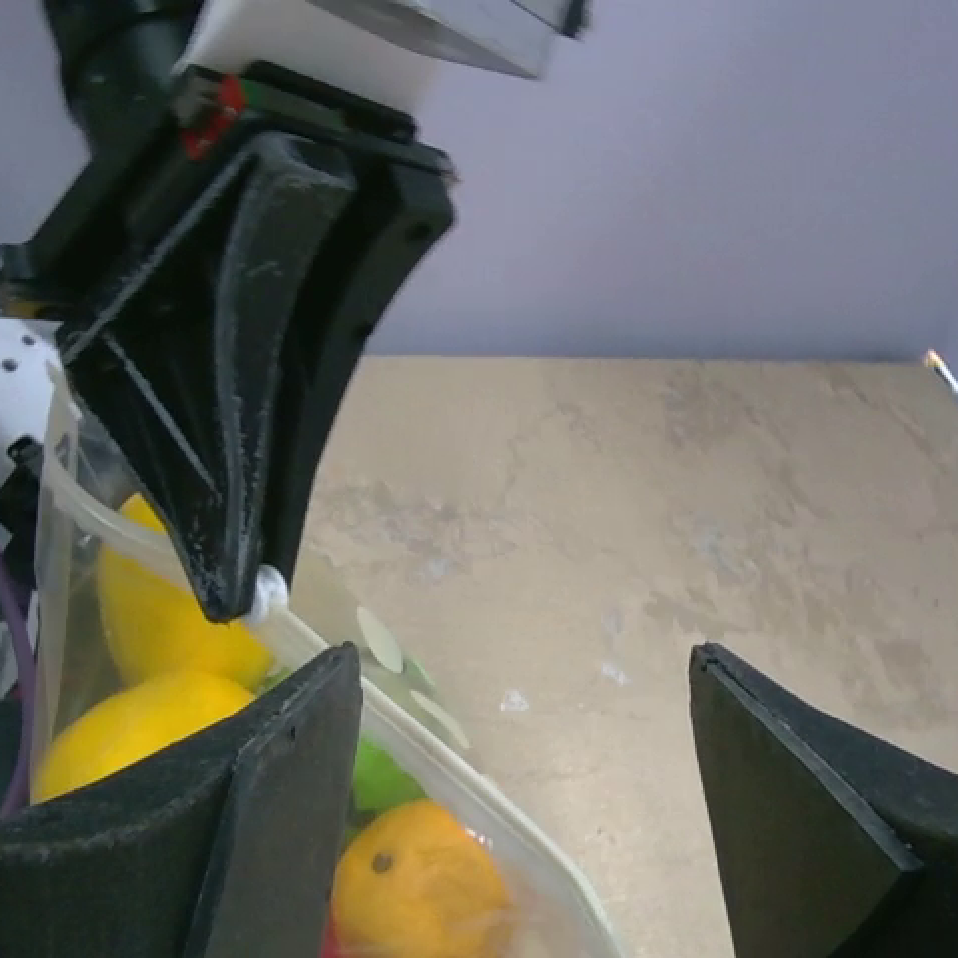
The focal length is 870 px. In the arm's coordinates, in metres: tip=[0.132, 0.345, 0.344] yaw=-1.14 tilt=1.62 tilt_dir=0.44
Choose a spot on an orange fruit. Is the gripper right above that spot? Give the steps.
Orange fruit: at (424, 907)
Spot straight below the gripper: below the picture
Offset right in the picture ≈ -0.003 m
Offset up in the picture ≈ 0.012 m
Picture right, in the arm's axes = (cos(yaw), sin(yaw)) = (cos(-1.14), sin(-1.14)) = (0.418, -0.909)
Picture up, in the arm's axes = (-sin(yaw), cos(yaw)) = (0.909, 0.418)
Move = offset right * picture right + offset up * picture up = -0.003 * (0.418, -0.909) + 0.012 * (0.909, 0.418) = (0.010, 0.008) m
Goal = tip + move = (0.132, 0.345) + (0.010, 0.008) = (0.142, 0.353) m
Length of the move = sqrt(0.010^2 + 0.008^2) = 0.013 m
Lined up (within 0.02 m)? 0.013 < 0.02, so yes
